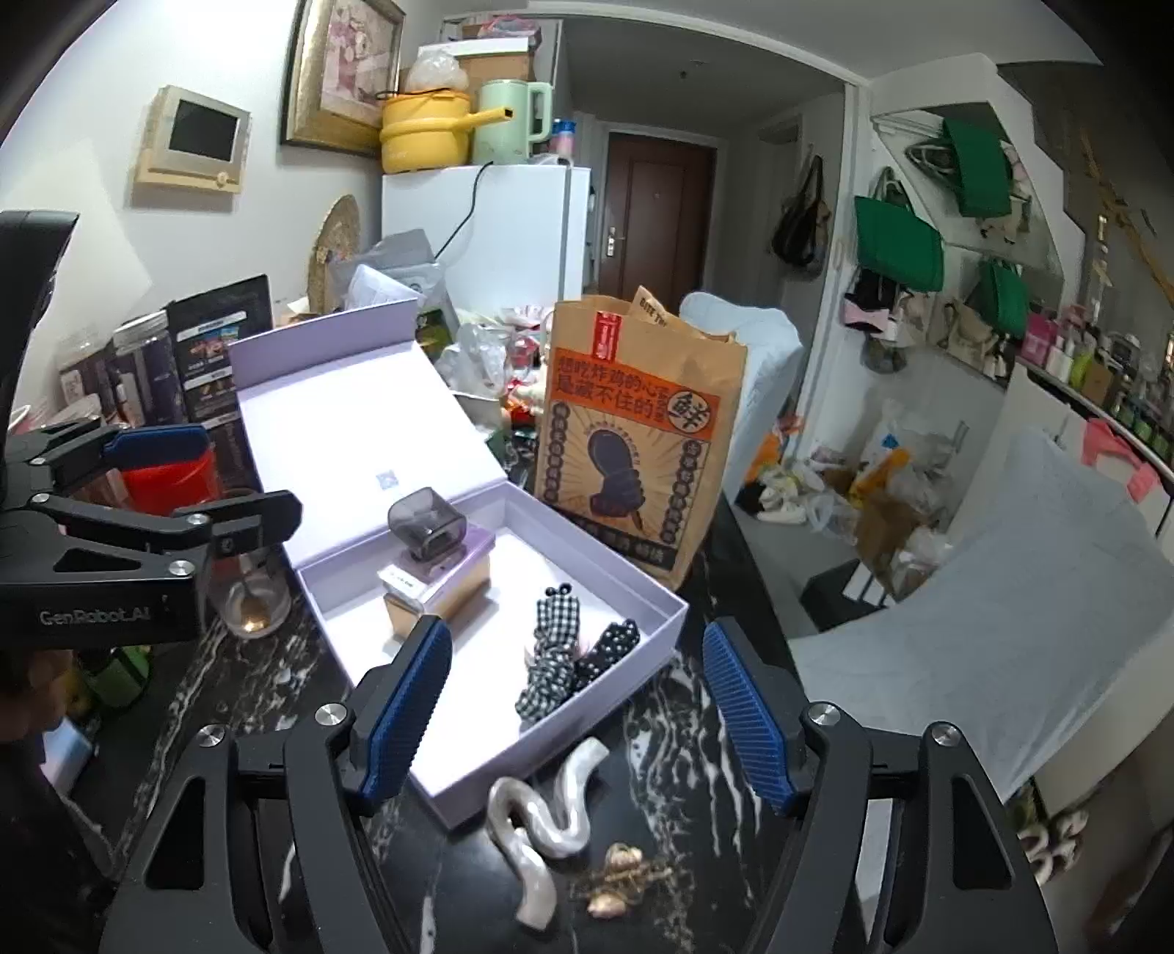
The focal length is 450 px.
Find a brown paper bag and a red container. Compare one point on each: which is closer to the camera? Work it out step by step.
Brown paper bag: at (642, 398), depth ≈ 33.5 cm
Red container: at (193, 488), depth ≈ 29.5 cm
Compare the depths: 29.5 < 33.5
Closer to the camera: red container
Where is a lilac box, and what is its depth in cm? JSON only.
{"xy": [352, 422], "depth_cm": 40.2}
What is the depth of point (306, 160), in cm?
59.9
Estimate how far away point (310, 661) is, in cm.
30.6
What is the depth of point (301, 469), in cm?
35.4
